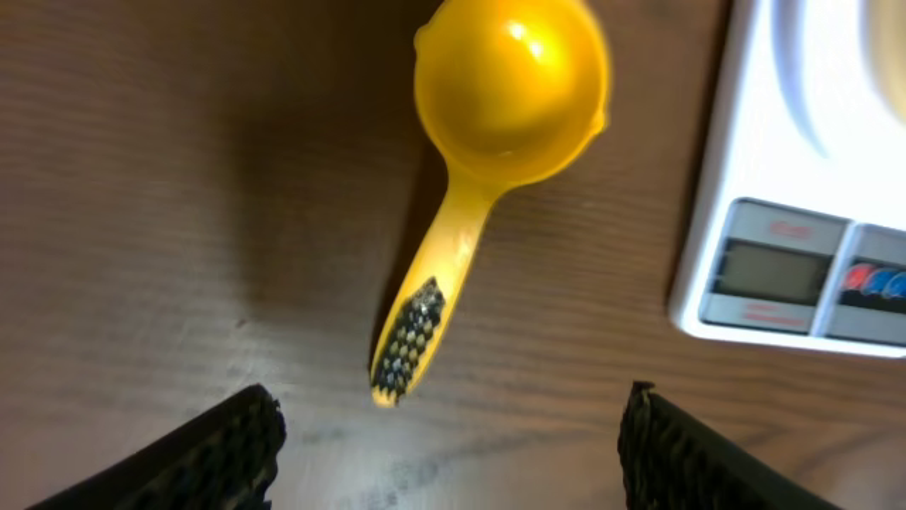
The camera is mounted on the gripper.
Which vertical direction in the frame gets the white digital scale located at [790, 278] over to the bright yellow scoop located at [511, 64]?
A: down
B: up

B

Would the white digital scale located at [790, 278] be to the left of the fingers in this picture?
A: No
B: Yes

A

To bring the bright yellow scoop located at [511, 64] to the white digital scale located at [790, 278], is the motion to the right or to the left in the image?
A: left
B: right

B

